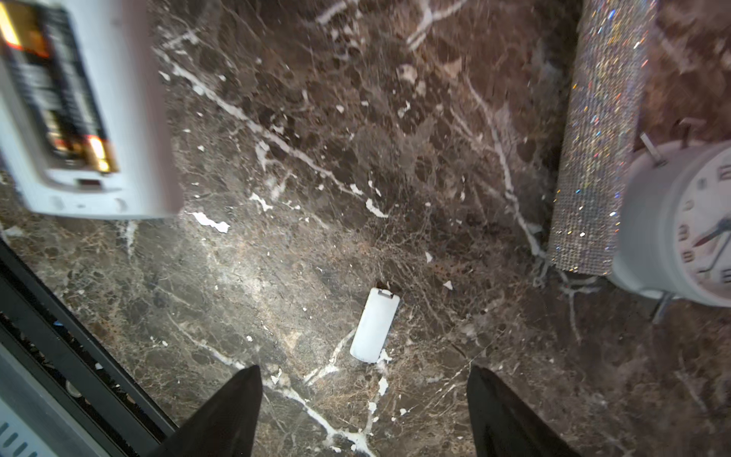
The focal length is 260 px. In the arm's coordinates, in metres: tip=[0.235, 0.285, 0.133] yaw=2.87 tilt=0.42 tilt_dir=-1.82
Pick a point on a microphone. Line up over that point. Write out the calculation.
Microphone: at (596, 151)
Going straight down, the gripper lands at: (361, 293)
Error right in the image ≈ 0.163 m
Error up in the image ≈ 0.101 m
Image right, in the arm's axes = (cos(yaw), sin(yaw)) = (cos(2.87), sin(2.87)) = (-0.963, 0.268)
Image up, in the arm's axes = (-sin(yaw), cos(yaw)) = (-0.268, -0.963)
Move = error right × image right + error up × image up = 0.163 × (-0.963, 0.268) + 0.101 × (-0.268, -0.963) = (-0.184, -0.054) m
New position = tip + move = (0.235, 0.285) + (-0.184, -0.054) = (0.051, 0.231) m
Distance to move = √((-0.184)² + (-0.054)²) = 0.192 m
Lined up to begin with (within 0.02 m)? 0.192 ≥ 0.02, so no
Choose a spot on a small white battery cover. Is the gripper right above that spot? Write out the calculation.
Small white battery cover: at (374, 324)
Going straight down, the gripper lands at: (361, 293)
Error right in the image ≈ 0.010 m
Error up in the image ≈ -0.022 m
Image right, in the arm's axes = (cos(yaw), sin(yaw)) = (cos(2.87), sin(2.87)) = (-0.963, 0.268)
Image up, in the arm's axes = (-sin(yaw), cos(yaw)) = (-0.268, -0.963)
Move = error right × image right + error up × image up = 0.010 × (-0.963, 0.268) + (-0.022) × (-0.268, -0.963) = (-0.004, 0.024) m
New position = tip + move = (0.235, 0.285) + (-0.004, 0.024) = (0.231, 0.309) m
Distance to move = √((-0.004)² + 0.024²) = 0.024 m
Lined up (within 0.02 m)? 0.024 ≥ 0.02, so no
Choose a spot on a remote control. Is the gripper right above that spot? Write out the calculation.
Remote control: at (130, 119)
Going straight down, the gripper lands at: (361, 293)
Error right in the image ≈ -0.081 m
Error up in the image ≈ 0.091 m
Image right, in the arm's axes = (cos(yaw), sin(yaw)) = (cos(2.87), sin(2.87)) = (-0.963, 0.268)
Image up, in the arm's axes = (-sin(yaw), cos(yaw)) = (-0.268, -0.963)
Move = error right × image right + error up × image up = -0.081 × (-0.963, 0.268) + 0.091 × (-0.268, -0.963) = (0.054, -0.109) m
New position = tip + move = (0.235, 0.285) + (0.054, -0.109) = (0.289, 0.176) m
Distance to move = √(0.054² + (-0.109)²) = 0.122 m
Lined up (within 0.02 m)? 0.122 ≥ 0.02, so no
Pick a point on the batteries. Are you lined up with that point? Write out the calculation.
Batteries: at (67, 99)
Going straight down, the gripper lands at: (361, 293)
Error right in the image ≈ -0.095 m
Error up in the image ≈ 0.094 m
Image right, in the arm's axes = (cos(yaw), sin(yaw)) = (cos(2.87), sin(2.87)) = (-0.963, 0.268)
Image up, in the arm's axes = (-sin(yaw), cos(yaw)) = (-0.268, -0.963)
Move = error right × image right + error up × image up = -0.095 × (-0.963, 0.268) + 0.094 × (-0.268, -0.963) = (0.066, -0.116) m
New position = tip + move = (0.235, 0.285) + (0.066, -0.116) = (0.301, 0.169) m
Distance to move = √(0.066² + (-0.116)²) = 0.133 m
Lined up (within 0.02 m)? 0.133 ≥ 0.02, so no
